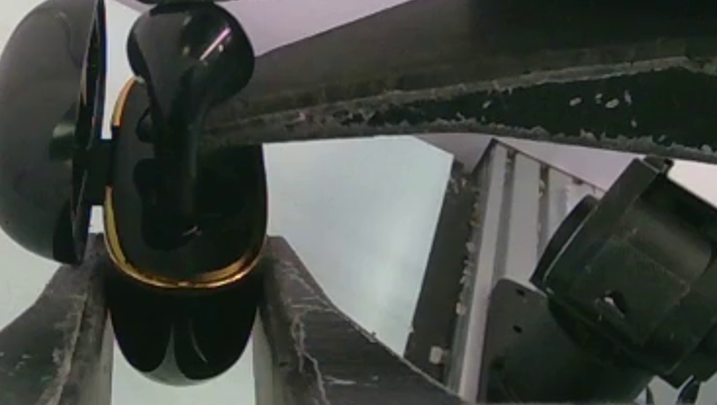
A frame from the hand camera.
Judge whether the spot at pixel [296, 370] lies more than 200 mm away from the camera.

no

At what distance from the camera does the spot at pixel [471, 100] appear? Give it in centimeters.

About 11 cm from the camera.

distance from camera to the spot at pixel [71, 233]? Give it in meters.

Somewhere near 0.10 m.

